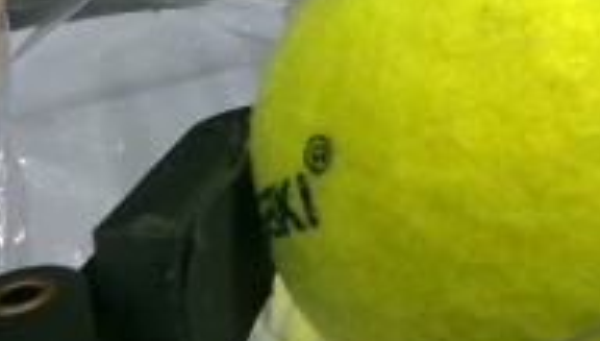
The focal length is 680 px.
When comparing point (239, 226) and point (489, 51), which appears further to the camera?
point (239, 226)

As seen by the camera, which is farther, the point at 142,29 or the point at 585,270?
the point at 142,29

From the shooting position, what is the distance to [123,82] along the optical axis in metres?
0.421

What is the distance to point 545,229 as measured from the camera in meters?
0.064

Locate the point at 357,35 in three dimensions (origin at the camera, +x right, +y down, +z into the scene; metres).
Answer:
(0.006, -0.014, 0.072)

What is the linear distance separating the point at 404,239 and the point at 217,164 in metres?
0.027

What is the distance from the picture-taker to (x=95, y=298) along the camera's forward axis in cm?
7.3

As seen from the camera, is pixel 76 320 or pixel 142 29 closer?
pixel 76 320

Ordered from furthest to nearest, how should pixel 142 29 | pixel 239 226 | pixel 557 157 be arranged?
pixel 142 29 > pixel 239 226 > pixel 557 157

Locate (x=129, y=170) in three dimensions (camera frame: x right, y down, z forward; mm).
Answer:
(-90, -1, 396)

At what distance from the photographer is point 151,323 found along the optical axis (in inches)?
2.91

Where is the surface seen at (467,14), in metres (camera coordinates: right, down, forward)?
(0.017, -0.016, 0.066)

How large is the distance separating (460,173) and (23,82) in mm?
392

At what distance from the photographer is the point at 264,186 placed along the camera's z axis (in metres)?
0.085

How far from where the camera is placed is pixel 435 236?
0.068m

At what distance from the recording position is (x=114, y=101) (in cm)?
41.8

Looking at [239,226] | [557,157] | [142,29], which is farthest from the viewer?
[142,29]

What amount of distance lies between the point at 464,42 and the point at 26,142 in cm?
37.2

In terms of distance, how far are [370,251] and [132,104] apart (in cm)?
36.2

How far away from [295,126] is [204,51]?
1.214ft

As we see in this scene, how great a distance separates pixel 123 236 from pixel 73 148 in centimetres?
34.5

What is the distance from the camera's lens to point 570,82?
0.203 feet

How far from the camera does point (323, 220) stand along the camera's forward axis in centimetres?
7.6
